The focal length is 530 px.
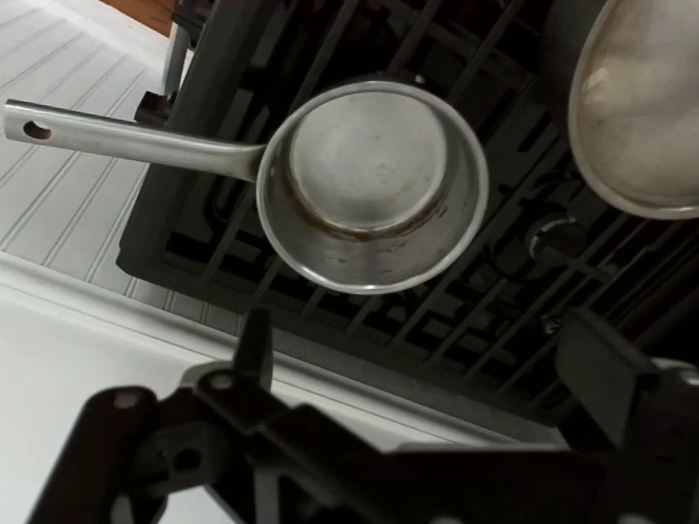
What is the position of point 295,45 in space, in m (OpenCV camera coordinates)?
(-0.040, -0.160, 0.394)

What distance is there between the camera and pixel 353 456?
8.5 cm

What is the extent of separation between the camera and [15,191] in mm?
613

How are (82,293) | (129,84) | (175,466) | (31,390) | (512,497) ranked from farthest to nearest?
(129,84) → (82,293) → (31,390) → (175,466) → (512,497)

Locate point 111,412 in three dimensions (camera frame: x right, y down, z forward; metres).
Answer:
(-0.046, 0.029, 0.100)

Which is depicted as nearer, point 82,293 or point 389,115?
point 389,115

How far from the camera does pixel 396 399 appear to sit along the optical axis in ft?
2.256

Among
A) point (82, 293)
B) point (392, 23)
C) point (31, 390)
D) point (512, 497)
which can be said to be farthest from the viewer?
point (82, 293)

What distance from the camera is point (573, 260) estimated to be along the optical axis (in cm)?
53.1

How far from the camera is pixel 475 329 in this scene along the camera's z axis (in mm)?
575

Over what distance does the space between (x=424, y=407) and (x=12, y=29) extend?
93.2cm

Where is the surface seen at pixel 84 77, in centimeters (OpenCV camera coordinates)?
(-46.3, -32.4, 91.1)

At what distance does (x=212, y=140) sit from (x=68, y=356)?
309mm

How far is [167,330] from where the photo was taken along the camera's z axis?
23.15 inches

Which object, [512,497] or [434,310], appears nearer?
[512,497]

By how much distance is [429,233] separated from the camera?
42.4 centimetres

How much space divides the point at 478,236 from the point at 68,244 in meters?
0.452

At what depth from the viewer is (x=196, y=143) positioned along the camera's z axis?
0.336m

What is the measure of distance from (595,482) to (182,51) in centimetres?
48.9

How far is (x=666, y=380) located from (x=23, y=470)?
48.0 cm

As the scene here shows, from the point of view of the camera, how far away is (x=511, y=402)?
0.640 m

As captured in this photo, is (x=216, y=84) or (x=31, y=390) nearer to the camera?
(x=216, y=84)
